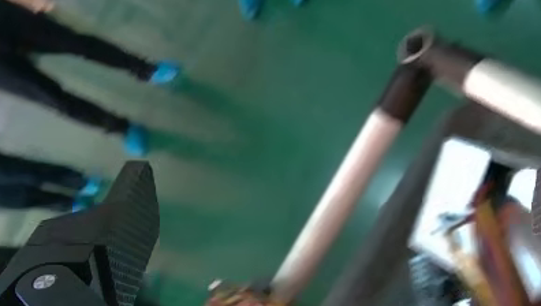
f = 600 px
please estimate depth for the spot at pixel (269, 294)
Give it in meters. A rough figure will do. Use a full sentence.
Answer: The spot at pixel (269, 294) is at a depth of 0.5 metres.
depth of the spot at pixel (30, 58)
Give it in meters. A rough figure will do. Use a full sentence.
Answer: The estimated depth of the spot at pixel (30, 58) from the camera is 2.6 metres.
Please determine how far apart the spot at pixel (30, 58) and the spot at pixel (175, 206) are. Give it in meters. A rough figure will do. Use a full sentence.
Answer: The direct distance between the spot at pixel (30, 58) and the spot at pixel (175, 206) works out to 0.9 metres.
